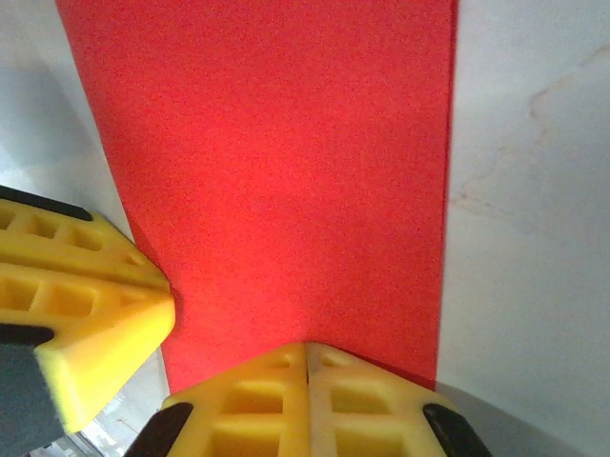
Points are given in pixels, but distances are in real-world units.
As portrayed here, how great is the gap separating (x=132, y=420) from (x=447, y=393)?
18.2cm

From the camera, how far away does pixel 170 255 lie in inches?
4.49

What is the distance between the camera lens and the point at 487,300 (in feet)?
0.205

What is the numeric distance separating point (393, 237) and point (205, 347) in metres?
0.081

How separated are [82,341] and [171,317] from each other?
0.105 ft

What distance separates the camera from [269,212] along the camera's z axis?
3.32 inches

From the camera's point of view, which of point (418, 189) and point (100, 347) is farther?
point (100, 347)

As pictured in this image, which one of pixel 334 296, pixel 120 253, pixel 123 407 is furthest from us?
pixel 123 407

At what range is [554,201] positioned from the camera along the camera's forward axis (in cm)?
5.2

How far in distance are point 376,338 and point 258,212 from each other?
0.124 feet

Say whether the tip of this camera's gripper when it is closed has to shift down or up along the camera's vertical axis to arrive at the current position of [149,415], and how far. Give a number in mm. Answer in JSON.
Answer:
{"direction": "down", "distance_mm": 56}

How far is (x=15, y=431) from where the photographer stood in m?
0.090

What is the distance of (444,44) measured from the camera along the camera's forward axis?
0.053 metres

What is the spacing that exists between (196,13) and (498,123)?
62mm

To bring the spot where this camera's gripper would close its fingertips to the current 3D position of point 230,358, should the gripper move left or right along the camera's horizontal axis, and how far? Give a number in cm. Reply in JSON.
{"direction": "left", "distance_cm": 2.4}

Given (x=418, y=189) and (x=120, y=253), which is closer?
(x=418, y=189)

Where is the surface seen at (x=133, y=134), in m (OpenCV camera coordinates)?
(-0.047, -0.026, 0.104)

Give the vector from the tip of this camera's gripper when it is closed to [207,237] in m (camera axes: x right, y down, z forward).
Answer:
(-0.027, -0.031, 0.007)

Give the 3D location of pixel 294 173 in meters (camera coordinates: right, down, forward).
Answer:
(-0.002, -0.011, 0.076)

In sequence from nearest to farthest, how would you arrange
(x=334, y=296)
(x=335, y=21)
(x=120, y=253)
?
(x=335, y=21) < (x=334, y=296) < (x=120, y=253)

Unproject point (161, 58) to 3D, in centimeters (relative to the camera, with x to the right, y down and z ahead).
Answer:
(-3.3, -4.0, 8.7)

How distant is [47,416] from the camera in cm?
9.1

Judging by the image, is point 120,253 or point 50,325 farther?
point 120,253

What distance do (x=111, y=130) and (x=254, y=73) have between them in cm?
5.8

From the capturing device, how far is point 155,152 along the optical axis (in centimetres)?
10.1

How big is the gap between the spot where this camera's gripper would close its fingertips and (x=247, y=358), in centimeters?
2.5

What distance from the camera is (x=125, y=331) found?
0.099 metres
